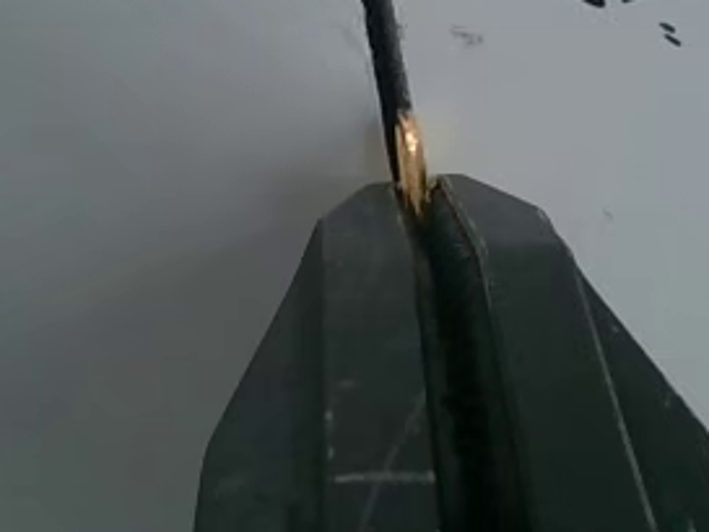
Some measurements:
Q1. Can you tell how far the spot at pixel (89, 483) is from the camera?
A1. 10.1 cm.

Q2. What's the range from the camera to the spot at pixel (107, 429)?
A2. 10.1 cm.

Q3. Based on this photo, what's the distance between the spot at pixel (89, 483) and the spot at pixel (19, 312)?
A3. 1.8 cm.

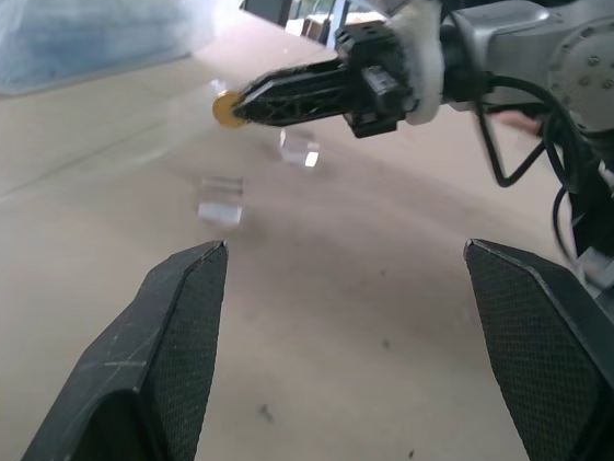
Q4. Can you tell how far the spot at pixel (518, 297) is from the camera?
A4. 7.8 cm.

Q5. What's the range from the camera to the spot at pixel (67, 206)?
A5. 25.3 cm.

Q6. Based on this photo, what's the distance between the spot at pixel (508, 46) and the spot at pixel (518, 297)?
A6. 23.6 cm.

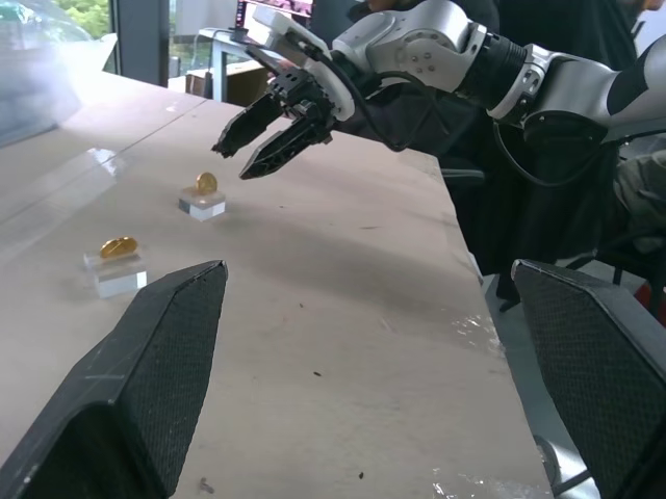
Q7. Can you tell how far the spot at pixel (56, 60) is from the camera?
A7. 42.3 cm.

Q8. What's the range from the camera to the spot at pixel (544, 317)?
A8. 8.6 cm.

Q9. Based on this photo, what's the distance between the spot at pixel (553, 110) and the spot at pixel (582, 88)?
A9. 2.5 cm.

